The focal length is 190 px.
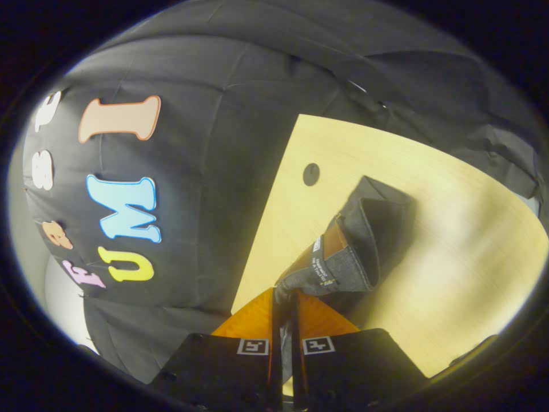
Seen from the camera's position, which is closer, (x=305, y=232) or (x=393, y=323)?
(x=393, y=323)

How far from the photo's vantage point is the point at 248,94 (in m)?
0.448

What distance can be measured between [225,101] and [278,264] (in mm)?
568

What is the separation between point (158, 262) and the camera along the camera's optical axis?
64.6 centimetres

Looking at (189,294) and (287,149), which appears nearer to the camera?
(287,149)

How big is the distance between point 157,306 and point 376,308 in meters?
1.051

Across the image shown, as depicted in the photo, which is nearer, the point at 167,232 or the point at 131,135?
the point at 131,135

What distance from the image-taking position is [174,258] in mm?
677

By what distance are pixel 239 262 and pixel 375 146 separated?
78.9 centimetres

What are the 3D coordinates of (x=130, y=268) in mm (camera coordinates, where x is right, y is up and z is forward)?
(-622, -278, 584)

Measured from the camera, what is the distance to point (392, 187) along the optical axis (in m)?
0.255

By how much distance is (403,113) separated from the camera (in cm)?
48.3

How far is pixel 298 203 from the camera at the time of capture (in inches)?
19.37

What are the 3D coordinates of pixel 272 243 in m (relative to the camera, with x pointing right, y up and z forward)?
(-0.006, -0.138, 0.607)

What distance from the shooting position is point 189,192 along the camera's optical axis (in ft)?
1.867

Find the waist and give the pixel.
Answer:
(350, 252)

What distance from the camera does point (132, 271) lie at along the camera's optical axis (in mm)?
597

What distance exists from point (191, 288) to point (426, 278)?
0.942 meters
